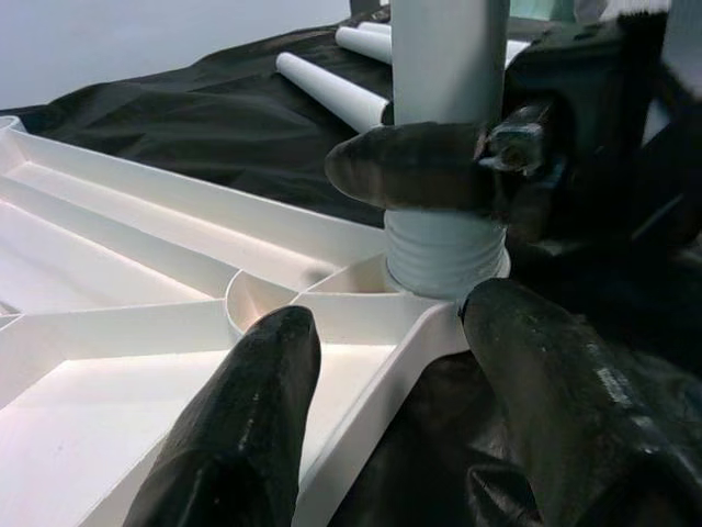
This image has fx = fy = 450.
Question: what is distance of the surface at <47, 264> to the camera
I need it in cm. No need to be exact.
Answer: The camera is 26cm from the surface at <47, 264>.

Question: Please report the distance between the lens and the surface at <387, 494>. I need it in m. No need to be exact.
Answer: I'd say 0.15m.

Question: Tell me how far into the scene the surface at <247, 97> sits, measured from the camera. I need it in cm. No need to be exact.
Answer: It's roughly 43cm from the lens.

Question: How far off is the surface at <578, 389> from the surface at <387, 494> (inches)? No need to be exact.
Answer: roughly 4in

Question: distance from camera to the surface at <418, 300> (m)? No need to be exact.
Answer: 0.17m.

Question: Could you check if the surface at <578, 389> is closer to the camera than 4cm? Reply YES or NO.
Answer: NO

